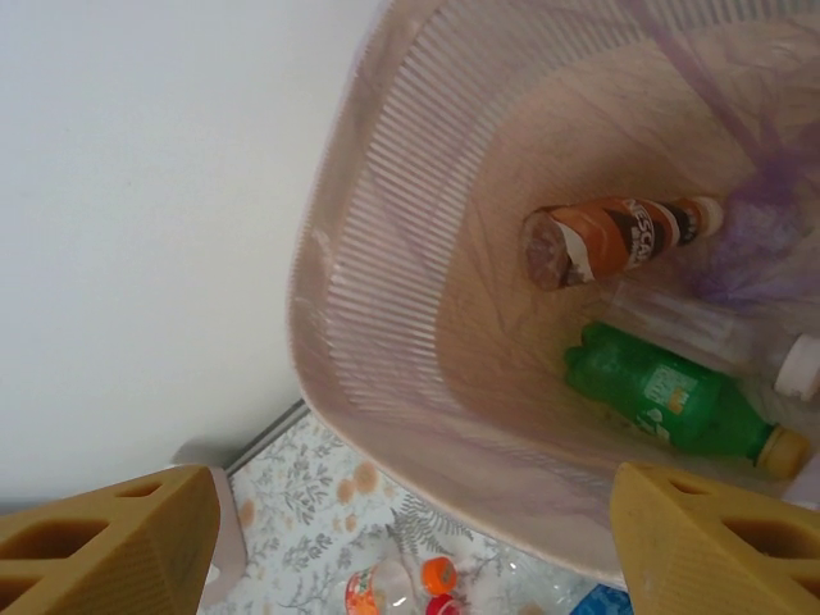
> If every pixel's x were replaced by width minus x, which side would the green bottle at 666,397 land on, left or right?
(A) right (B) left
(B)
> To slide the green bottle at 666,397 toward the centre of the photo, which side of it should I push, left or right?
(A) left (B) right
(B)
